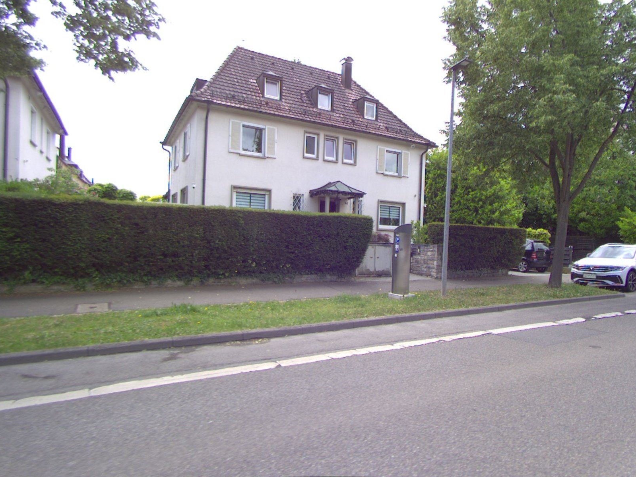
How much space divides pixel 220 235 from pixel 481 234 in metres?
9.95

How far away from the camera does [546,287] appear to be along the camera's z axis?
1183 cm

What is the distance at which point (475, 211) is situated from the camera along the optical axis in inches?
935

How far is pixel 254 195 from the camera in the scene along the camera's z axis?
60.4ft

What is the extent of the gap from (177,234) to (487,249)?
11298 millimetres

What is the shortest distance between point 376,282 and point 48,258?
835 centimetres

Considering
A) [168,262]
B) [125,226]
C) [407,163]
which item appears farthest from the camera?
[407,163]

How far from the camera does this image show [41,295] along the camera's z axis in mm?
8317

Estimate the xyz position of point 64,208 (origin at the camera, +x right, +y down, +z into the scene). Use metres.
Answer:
(-5.47, -0.62, 8.68)

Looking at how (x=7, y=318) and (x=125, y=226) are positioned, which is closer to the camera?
(x=7, y=318)

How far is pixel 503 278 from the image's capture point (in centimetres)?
1429

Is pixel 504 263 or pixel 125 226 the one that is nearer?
pixel 125 226

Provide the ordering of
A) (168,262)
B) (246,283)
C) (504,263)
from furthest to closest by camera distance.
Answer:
1. (504,263)
2. (246,283)
3. (168,262)

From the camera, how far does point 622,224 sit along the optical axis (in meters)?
21.9

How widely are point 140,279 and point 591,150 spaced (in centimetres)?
1562

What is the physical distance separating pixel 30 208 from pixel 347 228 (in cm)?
773

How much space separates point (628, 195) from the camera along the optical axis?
81.1 ft

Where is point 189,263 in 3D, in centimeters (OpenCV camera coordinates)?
(-327, 61, 1010)

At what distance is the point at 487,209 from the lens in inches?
900

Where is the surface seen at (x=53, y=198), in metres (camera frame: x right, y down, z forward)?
(-5.62, -0.82, 8.55)

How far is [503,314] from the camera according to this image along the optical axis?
26.8 feet

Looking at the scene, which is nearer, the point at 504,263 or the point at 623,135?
the point at 623,135

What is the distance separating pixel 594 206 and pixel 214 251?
24.1 m
